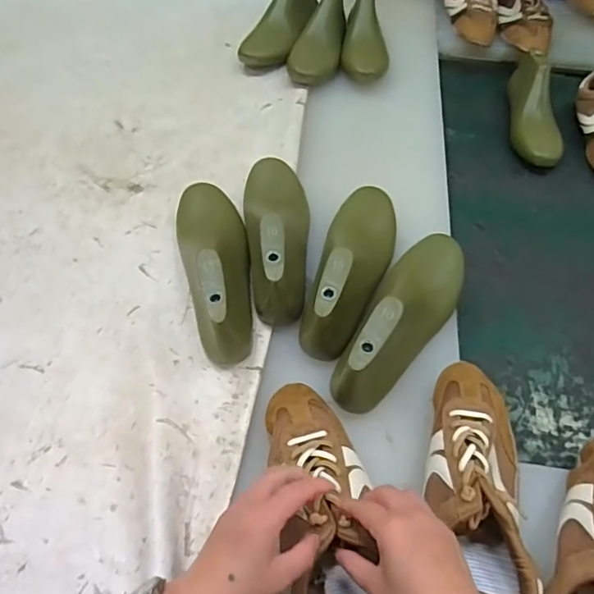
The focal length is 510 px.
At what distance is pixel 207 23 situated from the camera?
102.2 cm

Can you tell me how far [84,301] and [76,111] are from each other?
40.7cm

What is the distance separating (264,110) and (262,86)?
65 mm

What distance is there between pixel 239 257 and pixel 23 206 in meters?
0.367

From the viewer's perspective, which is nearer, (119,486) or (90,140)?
(119,486)

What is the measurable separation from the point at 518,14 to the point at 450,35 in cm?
13.4

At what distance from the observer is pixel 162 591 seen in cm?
34.8

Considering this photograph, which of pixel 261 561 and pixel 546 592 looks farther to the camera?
pixel 546 592

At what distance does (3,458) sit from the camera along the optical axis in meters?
0.515

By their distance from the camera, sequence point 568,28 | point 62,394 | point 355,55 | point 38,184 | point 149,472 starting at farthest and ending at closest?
point 568,28 > point 355,55 > point 38,184 > point 62,394 > point 149,472

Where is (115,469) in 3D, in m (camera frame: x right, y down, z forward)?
(-0.182, 0.173, 0.508)

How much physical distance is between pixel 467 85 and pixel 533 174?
0.994 ft

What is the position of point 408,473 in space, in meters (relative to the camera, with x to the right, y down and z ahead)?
(0.114, 0.181, 0.521)

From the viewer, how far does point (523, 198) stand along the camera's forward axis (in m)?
0.828

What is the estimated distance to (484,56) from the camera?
1032mm

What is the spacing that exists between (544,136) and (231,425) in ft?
2.359

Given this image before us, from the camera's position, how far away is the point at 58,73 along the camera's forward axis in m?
0.929

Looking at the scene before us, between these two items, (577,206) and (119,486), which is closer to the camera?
(119,486)

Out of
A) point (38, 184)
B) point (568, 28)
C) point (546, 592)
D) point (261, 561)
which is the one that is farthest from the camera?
point (568, 28)

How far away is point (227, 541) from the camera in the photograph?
0.369 m

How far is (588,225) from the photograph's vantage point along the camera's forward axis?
802mm

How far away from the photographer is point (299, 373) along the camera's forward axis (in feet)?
1.866

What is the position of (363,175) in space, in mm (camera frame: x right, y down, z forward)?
(99, -182, 759)
